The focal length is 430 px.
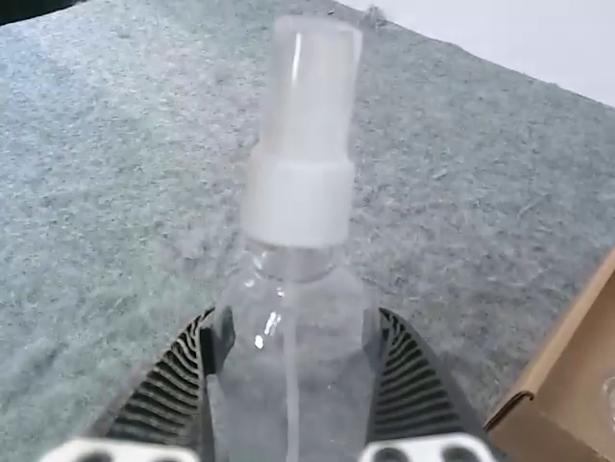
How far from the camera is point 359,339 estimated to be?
0.118 m

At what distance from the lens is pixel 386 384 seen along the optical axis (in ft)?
0.320

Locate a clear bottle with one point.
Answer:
[293, 337]

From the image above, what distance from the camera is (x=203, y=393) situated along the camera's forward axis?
9.5 cm

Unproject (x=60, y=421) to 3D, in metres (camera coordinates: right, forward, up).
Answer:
(-0.118, 0.199, -0.087)

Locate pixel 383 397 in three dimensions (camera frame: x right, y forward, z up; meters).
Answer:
(0.015, 0.094, -0.036)

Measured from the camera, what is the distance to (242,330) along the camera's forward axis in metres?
0.116

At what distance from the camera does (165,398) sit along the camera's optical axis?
8.9 centimetres

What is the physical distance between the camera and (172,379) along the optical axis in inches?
3.72

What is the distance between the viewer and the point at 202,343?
110 mm

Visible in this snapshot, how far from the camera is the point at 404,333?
0.371 feet
